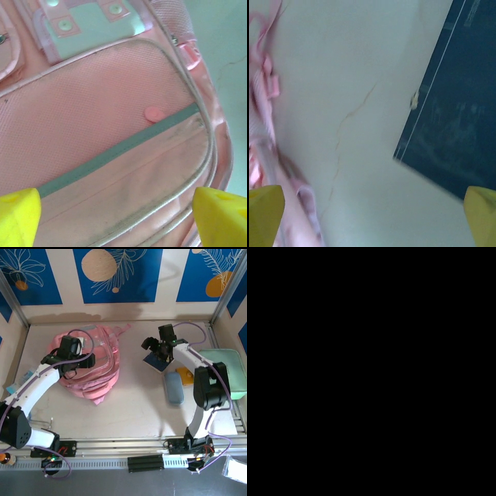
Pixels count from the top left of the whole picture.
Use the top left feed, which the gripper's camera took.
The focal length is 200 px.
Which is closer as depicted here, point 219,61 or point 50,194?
point 50,194

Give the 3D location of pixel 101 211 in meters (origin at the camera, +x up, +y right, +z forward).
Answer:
(-0.071, -0.018, 0.164)

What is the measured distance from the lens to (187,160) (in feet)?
0.594

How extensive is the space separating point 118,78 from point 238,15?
1.003ft

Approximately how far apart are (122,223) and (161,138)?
79 mm

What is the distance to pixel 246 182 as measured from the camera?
0.293 metres

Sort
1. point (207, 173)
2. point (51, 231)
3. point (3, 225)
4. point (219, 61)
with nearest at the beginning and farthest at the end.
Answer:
point (3, 225) < point (51, 231) < point (207, 173) < point (219, 61)

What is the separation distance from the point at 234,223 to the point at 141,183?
11.3 cm

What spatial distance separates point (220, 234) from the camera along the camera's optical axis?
72mm

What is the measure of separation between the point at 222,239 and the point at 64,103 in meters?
0.155

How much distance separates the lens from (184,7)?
26.1cm

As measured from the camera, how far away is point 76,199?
163 mm

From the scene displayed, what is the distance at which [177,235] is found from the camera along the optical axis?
183mm

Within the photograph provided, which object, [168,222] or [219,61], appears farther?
[219,61]

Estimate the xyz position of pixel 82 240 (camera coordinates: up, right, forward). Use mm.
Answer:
(-91, -32, 155)

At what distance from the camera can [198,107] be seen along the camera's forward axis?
0.198m

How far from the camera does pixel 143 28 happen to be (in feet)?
0.747

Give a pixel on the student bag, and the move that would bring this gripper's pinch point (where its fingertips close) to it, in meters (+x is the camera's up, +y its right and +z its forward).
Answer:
[102,103], offset (0.054, -0.017, 0.098)
